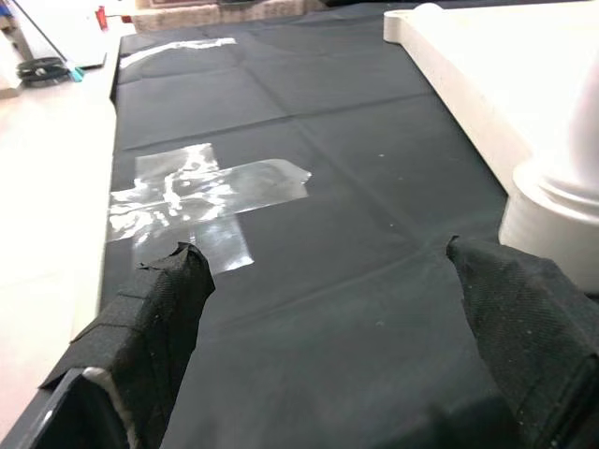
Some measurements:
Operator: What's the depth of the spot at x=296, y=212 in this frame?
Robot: 23.3 cm
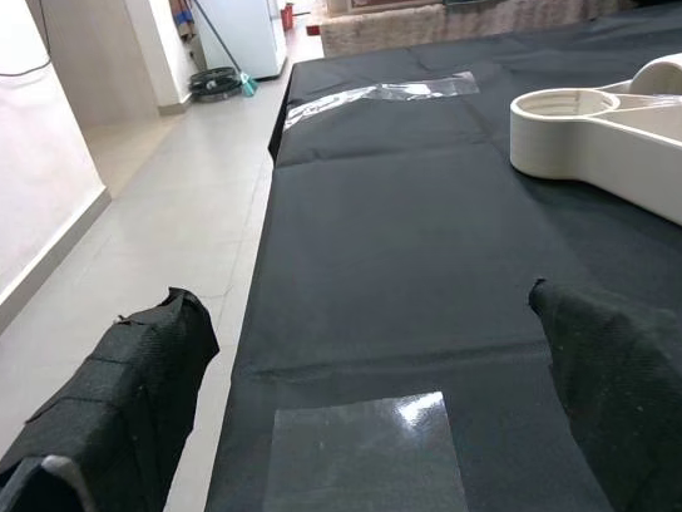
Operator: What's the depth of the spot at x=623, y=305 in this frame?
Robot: 7.8 cm
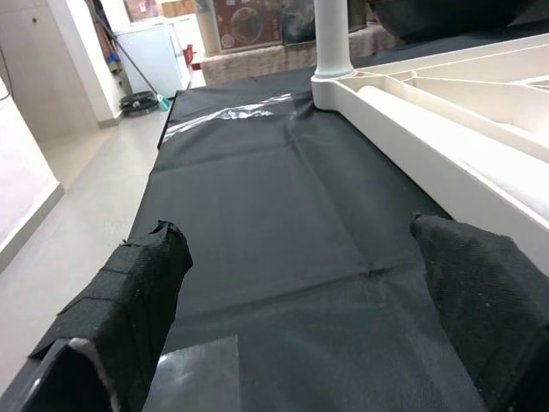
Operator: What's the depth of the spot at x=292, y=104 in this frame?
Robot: 46.1 cm
